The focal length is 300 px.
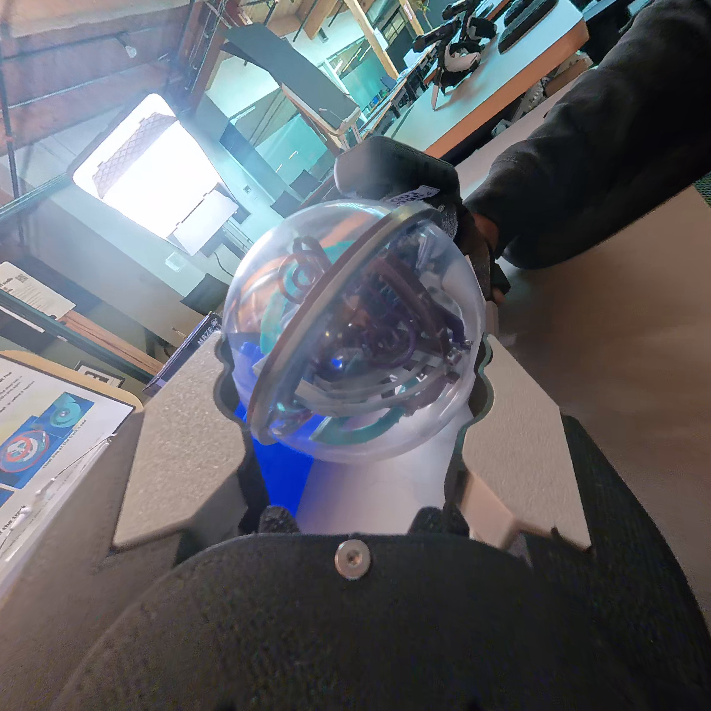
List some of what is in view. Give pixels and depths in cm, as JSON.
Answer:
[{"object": "maze ball", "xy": [352, 331], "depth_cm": 11.6}]

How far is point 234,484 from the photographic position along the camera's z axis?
0.07m

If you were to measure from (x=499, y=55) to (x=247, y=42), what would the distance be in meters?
0.81

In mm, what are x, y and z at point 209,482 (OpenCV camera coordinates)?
(-32, 28, 66)

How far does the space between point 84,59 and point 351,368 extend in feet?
19.08

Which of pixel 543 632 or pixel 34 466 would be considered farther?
pixel 34 466

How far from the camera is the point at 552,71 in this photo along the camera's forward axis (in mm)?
546

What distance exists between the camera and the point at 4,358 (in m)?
0.44

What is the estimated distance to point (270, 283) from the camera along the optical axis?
0.12 meters

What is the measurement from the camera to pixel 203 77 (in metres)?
4.87

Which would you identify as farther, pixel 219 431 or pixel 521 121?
pixel 521 121

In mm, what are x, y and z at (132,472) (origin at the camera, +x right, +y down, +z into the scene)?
(-51, 27, 68)

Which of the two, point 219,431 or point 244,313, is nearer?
point 219,431

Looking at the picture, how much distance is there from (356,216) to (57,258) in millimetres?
6795

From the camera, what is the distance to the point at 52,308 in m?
2.09

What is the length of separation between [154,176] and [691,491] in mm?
780

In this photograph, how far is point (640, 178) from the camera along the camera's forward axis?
240mm

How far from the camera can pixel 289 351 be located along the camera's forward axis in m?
0.10
